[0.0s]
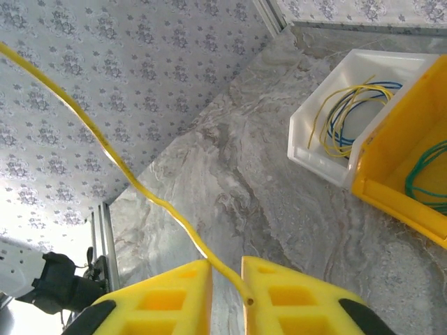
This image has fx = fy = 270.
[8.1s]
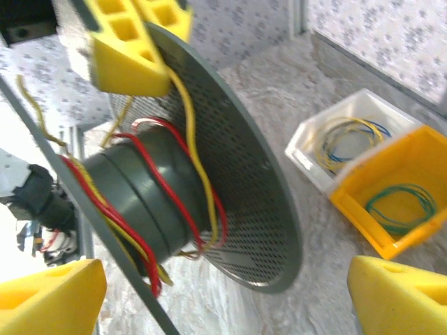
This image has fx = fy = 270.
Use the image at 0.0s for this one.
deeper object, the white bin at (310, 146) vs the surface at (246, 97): The surface at (246, 97)
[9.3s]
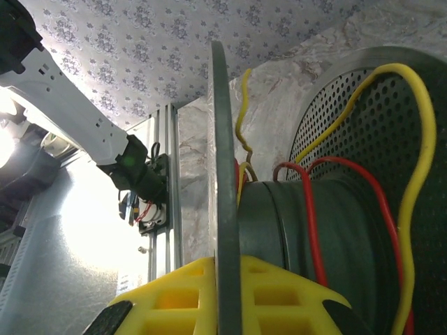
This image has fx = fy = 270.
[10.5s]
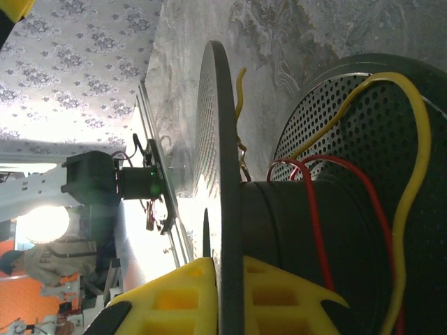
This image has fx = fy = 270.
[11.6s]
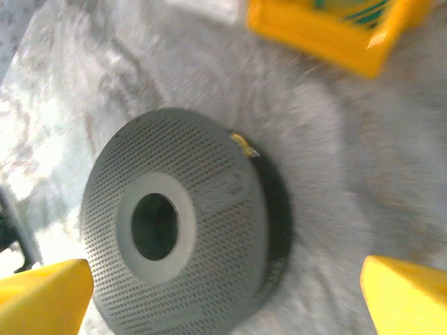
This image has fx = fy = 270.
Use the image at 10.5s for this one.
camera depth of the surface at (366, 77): 14.4 centimeters
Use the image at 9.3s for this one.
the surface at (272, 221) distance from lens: 12.6 centimeters
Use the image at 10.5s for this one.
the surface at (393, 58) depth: 13.1 centimeters
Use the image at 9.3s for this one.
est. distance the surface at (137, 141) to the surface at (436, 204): 47.8 centimeters
